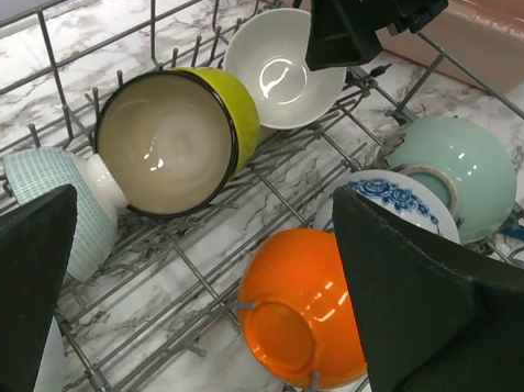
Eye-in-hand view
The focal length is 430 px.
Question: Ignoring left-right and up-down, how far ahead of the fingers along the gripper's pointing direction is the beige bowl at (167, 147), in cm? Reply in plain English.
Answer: To be level with the beige bowl at (167, 147), the gripper must still advance 16.6 centimeters.

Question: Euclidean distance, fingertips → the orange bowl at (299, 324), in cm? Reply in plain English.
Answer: Measured at the fingertips, my distance to the orange bowl at (299, 324) is 16.6 centimeters.

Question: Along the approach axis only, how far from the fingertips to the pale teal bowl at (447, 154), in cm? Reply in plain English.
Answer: The gripper's remaining advance to be level with the pale teal bowl at (447, 154) is 13.7 centimeters.

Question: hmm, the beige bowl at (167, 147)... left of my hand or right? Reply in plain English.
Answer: The beige bowl at (167, 147) lies to the gripper's left.

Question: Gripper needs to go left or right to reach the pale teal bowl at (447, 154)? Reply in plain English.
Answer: Measured against the claw, the pale teal bowl at (447, 154) lies right.

